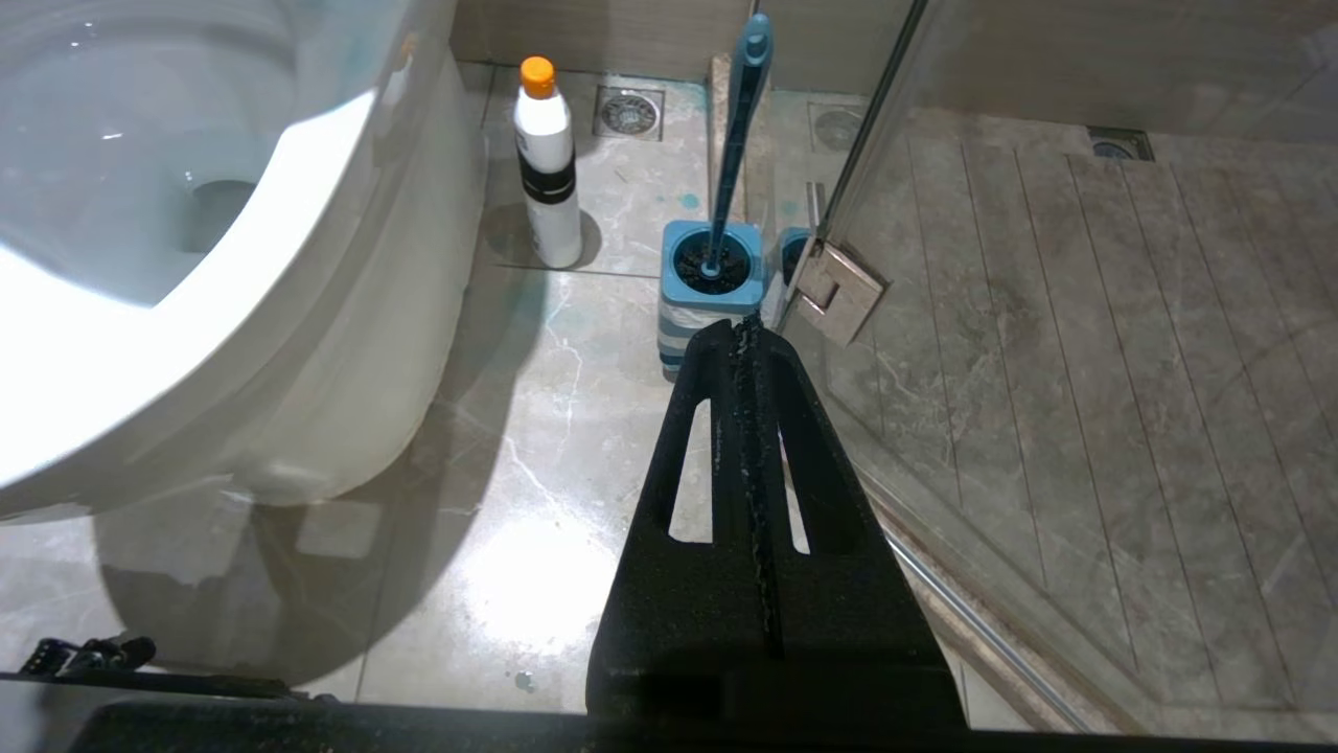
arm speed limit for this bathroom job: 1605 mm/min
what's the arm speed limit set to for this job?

1605 mm/min

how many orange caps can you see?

just one

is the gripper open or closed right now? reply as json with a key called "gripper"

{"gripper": "closed"}

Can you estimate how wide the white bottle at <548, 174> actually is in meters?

0.053 m

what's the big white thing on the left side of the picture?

it's a toilet.

